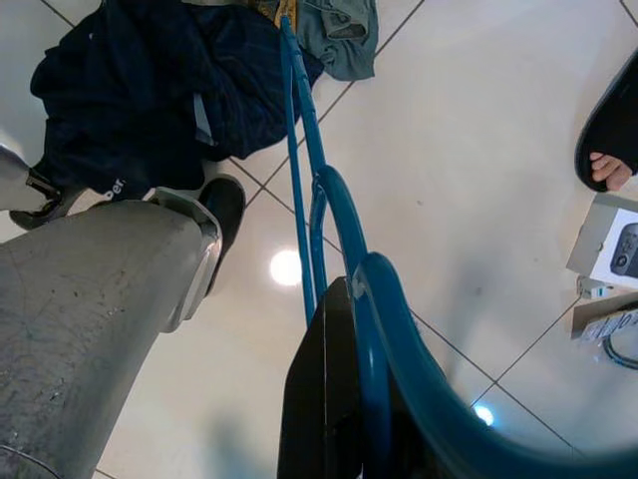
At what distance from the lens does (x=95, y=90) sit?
1.597ft

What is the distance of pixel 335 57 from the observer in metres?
0.573

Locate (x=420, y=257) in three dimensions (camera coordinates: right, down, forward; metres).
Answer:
(0.176, 0.044, 0.687)

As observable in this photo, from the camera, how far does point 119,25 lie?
18.32 inches

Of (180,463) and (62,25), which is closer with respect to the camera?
(62,25)

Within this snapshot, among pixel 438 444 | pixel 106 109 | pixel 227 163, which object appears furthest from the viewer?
pixel 227 163

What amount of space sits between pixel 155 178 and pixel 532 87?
59.2cm

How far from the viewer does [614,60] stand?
0.640 metres

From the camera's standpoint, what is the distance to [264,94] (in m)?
0.559

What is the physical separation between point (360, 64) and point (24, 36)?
17.67 inches

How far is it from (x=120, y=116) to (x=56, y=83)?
83mm

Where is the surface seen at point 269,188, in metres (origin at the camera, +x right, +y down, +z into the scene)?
(-0.073, -0.068, 0.627)

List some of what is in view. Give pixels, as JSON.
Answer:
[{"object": "blue hanger", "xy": [345, 218]}]

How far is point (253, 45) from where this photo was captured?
0.537m

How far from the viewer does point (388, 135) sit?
624mm

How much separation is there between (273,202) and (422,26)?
1.114ft

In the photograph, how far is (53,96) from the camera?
0.492 metres
